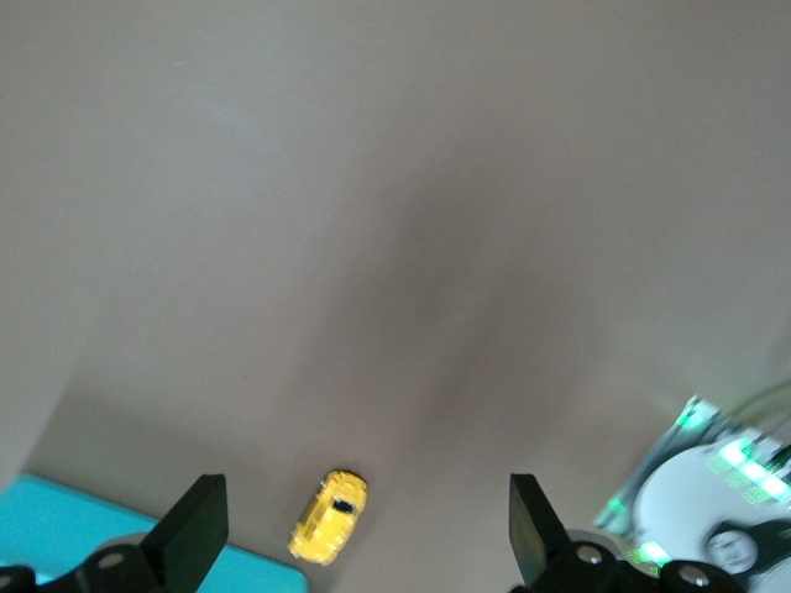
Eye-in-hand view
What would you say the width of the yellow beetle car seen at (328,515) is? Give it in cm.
Close to 4.3 centimetres.

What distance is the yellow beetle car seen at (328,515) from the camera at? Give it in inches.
The yellow beetle car seen at (328,515) sits about 15.8 inches away.

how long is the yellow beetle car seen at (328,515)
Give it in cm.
Around 8.9 centimetres, longest side.

